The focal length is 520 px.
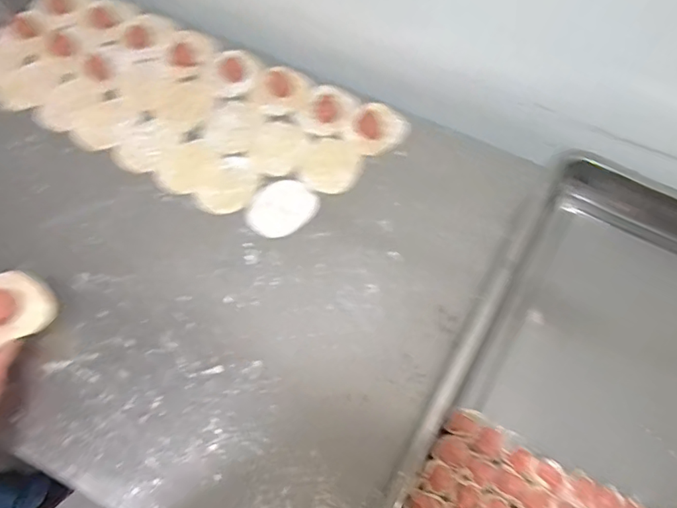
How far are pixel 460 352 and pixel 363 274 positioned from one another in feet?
0.502

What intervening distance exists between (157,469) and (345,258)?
306 mm

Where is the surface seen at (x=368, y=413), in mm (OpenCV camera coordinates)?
(32, 167, 527)

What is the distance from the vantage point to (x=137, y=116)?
0.725 meters

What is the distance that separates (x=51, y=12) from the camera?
812 millimetres

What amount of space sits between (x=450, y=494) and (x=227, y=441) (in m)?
0.228

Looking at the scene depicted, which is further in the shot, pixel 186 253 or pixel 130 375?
pixel 186 253

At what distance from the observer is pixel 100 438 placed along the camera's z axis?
519 mm

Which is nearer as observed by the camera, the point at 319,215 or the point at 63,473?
the point at 63,473

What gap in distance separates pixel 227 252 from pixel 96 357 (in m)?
0.185

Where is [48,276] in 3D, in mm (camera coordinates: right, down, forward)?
(-331, 27, 599)

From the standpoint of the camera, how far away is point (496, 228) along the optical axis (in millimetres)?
644

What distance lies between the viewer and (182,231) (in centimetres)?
64.4

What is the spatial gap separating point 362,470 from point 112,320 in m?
0.322

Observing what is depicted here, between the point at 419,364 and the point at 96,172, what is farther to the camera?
the point at 96,172

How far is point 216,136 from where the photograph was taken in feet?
2.343

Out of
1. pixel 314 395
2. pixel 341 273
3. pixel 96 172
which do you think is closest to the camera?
pixel 314 395

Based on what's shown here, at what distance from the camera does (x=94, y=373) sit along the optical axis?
21.81 inches

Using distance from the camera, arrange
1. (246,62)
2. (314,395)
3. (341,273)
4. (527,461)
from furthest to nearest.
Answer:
1. (246,62)
2. (341,273)
3. (314,395)
4. (527,461)

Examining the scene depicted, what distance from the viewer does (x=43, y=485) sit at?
1084 millimetres

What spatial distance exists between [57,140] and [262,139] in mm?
265

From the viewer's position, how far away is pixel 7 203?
65.5 centimetres

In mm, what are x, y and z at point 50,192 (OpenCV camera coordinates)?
(-360, -75, 666)
